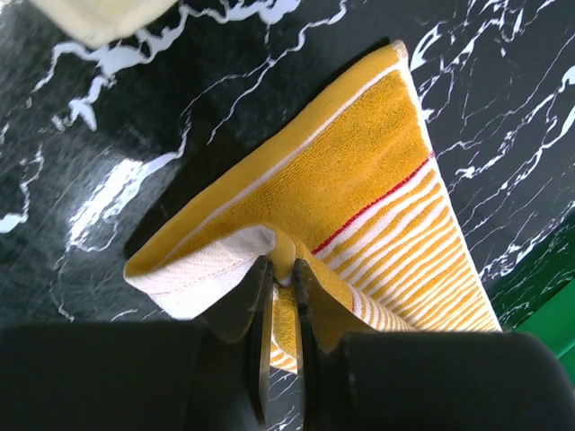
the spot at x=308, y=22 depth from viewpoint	0.16 m
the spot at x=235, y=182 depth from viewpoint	0.19 m
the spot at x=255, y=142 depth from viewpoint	0.18 m
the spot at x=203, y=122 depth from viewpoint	0.16 m
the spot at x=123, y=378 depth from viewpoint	0.03 m
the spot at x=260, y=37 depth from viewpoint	0.15 m
